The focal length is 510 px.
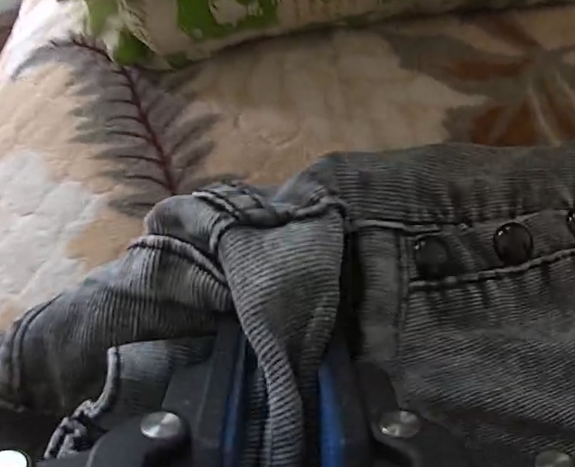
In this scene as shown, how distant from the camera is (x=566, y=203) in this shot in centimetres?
15.5

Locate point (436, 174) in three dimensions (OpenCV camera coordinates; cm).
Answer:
(4.7, -1.8, 15.4)

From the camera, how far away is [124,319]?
0.125m

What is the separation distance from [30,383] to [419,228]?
12.4cm

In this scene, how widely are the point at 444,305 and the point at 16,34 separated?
1.235ft

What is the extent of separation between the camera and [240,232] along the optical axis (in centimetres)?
12.2

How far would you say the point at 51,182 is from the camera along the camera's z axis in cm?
22.8

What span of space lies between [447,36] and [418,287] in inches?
6.37

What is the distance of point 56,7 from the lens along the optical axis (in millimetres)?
329

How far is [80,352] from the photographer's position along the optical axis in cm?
12.7

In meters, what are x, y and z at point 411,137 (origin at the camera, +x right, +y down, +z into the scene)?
(0.053, -0.040, 0.208)

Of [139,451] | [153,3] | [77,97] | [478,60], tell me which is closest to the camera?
[139,451]

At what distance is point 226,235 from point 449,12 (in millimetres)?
203

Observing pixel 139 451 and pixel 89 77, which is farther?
pixel 89 77

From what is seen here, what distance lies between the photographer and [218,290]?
0.397 ft

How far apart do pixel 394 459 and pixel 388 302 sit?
63mm

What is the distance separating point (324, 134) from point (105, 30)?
12.5 cm

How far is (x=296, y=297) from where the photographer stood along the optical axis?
11.1 centimetres

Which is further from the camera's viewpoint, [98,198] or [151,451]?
[98,198]

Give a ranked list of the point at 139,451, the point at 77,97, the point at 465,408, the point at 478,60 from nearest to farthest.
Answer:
the point at 139,451
the point at 465,408
the point at 478,60
the point at 77,97

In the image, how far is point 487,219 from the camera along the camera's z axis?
15.0 cm

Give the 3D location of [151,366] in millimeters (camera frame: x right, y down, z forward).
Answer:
(-34, 34, 121)

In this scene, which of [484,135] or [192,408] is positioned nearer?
[192,408]
